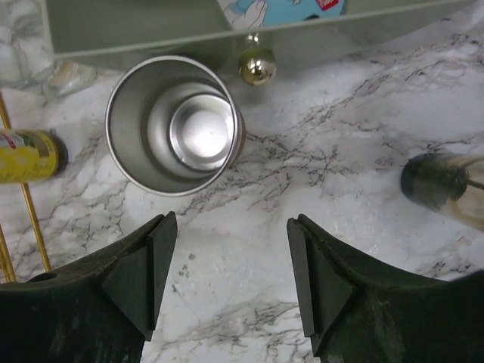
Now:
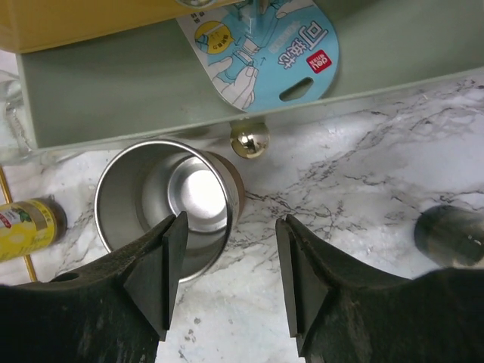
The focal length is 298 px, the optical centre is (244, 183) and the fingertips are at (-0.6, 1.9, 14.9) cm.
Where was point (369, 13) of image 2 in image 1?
out of view
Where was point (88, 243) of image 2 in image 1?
[88, 178]
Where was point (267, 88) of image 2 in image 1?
[276, 20]
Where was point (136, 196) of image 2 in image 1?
[142, 122]
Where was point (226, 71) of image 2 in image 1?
[237, 3]
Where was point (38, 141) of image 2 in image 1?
[54, 45]
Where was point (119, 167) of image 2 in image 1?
[130, 85]
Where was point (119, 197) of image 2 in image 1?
[127, 117]
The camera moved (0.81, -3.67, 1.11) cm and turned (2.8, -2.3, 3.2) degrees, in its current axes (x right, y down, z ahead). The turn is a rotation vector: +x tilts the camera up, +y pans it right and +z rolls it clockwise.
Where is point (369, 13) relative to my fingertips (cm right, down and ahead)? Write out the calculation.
Same point in image 1: out of view, so can't triangulate
Depth by eye ≈ 16.7 cm
Right of the camera ≈ 7.1 cm
Down from the camera ≈ -9.7 cm
Offset = (right, down, depth) - fingertips = (7.1, -9.7, 16.7) - (-0.6, 1.9, 14.9) = (7.7, -11.6, 1.8) cm
Between the fingers? no
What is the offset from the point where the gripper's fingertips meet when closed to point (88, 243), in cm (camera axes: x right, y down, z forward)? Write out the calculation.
Same point in image 1: (88, 178)
Lens distortion: small
Corrected for the turn = (88, 178) rotated by (-2.8, 2.3, -3.2) degrees = (103, 201)
Parallax in y = 201 - 243 = -42 px
Pixels from centre = 201 - 183 = 18 px
Depth = (focal length × move down - pixels from centre × move ahead) / parallax = (298 × (-3.67) - 18 × 1.11) / (-42) = (-1093.66 - 19.98) / (-42) = -1113.64 / (-42) = 26.5 cm
Right of the camera ≈ -14.1 cm
Down from the camera ≈ 5.4 cm
Offset = (right, down, depth) - fingertips = (-14.1, 5.4, 26.5) - (-0.6, 1.9, 14.9) = (-13.5, 3.5, 11.6) cm
Between the fingers? no
